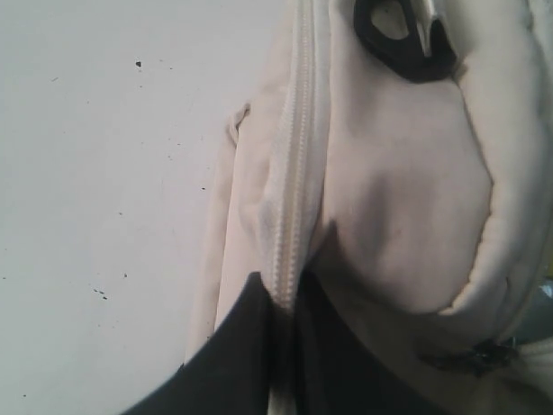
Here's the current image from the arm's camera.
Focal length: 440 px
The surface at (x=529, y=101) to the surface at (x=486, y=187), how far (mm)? In the real scene, the surface at (x=529, y=101) and the surface at (x=486, y=187) are separated by 29 mm, point to point.
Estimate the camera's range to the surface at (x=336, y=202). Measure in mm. The camera sees the surface at (x=336, y=202) at a depth of 113 mm.
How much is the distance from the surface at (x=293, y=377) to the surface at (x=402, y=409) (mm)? The direct distance between the surface at (x=293, y=377) and the surface at (x=402, y=409) works out to 32 mm.
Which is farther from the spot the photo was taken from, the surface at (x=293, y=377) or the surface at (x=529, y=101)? Given the surface at (x=293, y=377) and the surface at (x=529, y=101), the farther one from the lens is the surface at (x=529, y=101).
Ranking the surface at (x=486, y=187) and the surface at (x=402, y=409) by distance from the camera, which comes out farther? Measured from the camera, the farther of the surface at (x=486, y=187) and the surface at (x=402, y=409) is the surface at (x=486, y=187).
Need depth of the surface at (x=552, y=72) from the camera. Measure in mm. The range from the camera to the surface at (x=552, y=72) is 134 mm.
